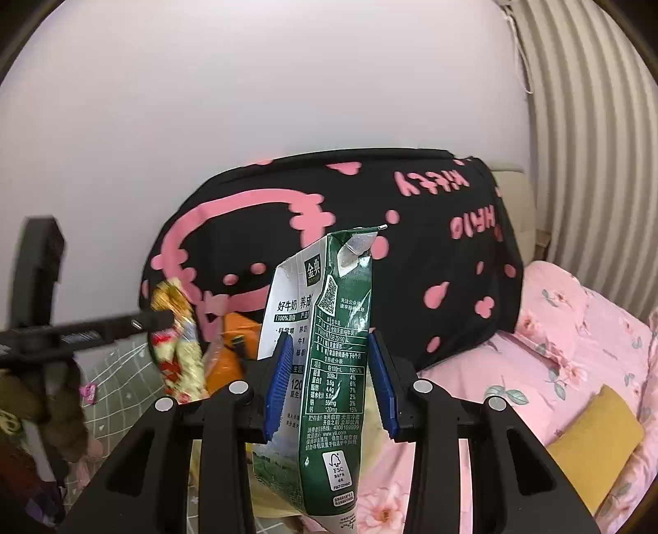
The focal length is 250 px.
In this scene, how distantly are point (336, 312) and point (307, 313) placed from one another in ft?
0.055

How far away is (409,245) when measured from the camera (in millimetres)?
491

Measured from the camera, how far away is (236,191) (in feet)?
1.261

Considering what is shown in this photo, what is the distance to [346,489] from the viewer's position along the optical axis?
88 millimetres

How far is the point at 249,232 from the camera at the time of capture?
370 millimetres

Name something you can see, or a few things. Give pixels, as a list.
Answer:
- yellow cushion [592, 444]

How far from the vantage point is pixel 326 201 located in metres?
0.417

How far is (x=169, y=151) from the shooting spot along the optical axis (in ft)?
1.100

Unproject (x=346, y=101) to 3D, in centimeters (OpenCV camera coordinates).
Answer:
(3.7, -38.5, 46.5)

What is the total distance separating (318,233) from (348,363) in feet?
1.011

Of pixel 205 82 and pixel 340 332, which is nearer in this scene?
pixel 340 332

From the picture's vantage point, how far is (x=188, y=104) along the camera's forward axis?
31.7 cm

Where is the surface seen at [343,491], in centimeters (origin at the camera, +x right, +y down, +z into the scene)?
(0.7, 10.1, 8.7)

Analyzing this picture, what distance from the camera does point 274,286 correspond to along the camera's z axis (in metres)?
0.148

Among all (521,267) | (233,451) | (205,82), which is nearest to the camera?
(233,451)

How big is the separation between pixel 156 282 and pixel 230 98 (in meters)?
0.349

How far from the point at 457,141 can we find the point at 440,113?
13.3 centimetres

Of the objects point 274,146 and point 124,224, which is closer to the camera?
point 124,224
